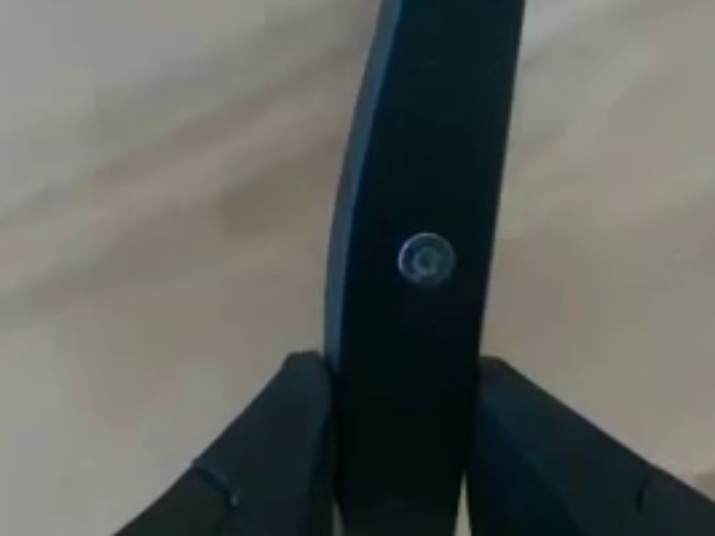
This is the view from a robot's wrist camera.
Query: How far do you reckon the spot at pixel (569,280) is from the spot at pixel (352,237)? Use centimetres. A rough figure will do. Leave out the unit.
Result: 4
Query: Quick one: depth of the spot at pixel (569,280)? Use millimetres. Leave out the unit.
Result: 124
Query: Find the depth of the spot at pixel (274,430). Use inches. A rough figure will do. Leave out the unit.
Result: 3
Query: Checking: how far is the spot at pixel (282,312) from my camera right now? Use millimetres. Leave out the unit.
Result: 117
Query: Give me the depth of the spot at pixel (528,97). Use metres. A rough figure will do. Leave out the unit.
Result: 0.12
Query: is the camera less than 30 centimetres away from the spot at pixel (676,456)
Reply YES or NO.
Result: YES
